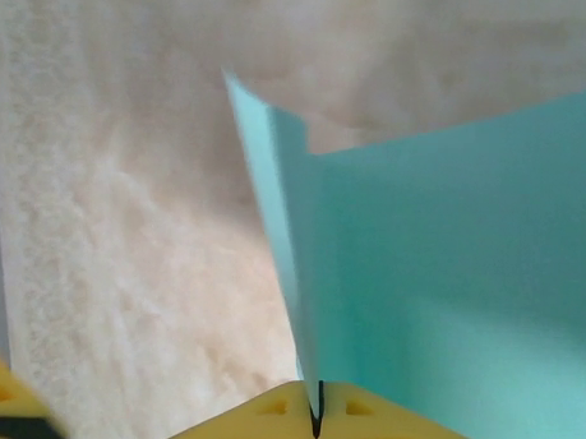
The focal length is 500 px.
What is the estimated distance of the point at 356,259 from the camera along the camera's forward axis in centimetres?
13.6

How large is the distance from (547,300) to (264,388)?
0.389 feet

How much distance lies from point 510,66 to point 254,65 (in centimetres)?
9.2

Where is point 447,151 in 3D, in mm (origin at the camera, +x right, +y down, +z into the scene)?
(36, -16, 114)

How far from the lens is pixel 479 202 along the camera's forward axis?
0.355ft

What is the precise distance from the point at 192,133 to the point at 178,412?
0.140 m

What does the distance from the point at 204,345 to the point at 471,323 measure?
139 millimetres

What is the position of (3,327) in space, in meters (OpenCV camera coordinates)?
(-0.366, 0.137, 0.647)

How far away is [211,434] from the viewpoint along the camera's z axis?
0.236ft

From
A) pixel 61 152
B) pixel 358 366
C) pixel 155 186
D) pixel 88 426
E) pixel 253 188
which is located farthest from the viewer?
pixel 88 426

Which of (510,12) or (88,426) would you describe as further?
(88,426)

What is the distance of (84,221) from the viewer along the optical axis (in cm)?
33.3

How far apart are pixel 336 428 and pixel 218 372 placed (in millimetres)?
152

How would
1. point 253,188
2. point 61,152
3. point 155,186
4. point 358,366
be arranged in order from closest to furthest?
1. point 358,366
2. point 253,188
3. point 155,186
4. point 61,152

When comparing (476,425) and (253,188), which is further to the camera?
(253,188)

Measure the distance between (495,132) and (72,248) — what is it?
327 millimetres

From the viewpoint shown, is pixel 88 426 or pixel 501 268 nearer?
pixel 501 268

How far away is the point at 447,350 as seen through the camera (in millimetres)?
117

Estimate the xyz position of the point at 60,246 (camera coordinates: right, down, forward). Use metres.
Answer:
(-0.174, 0.021, 0.384)

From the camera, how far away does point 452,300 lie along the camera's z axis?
11.5 centimetres

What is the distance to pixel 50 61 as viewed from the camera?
35.2cm

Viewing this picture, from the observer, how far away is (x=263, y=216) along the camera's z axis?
0.171m

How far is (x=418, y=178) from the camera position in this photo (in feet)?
0.395
